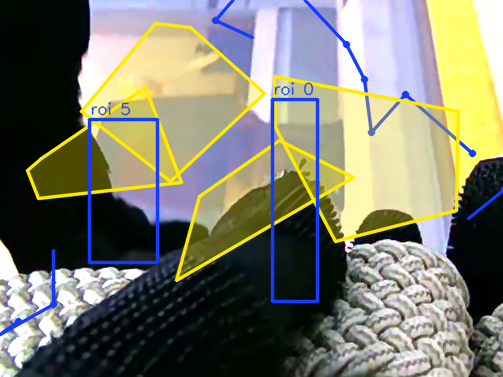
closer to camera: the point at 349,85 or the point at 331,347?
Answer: point at 331,347
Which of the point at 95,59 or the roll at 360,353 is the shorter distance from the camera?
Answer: roll at 360,353
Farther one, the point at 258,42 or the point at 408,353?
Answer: point at 258,42
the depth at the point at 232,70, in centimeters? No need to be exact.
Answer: 71
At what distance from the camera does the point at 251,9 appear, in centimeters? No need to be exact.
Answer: 78
